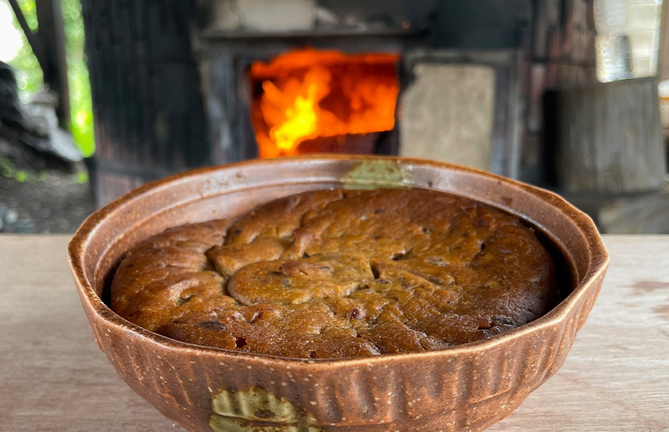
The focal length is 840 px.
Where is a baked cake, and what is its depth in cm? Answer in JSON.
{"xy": [338, 276], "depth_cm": 33.4}
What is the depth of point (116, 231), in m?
0.347
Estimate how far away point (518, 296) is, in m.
0.321
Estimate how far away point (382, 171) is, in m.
0.386
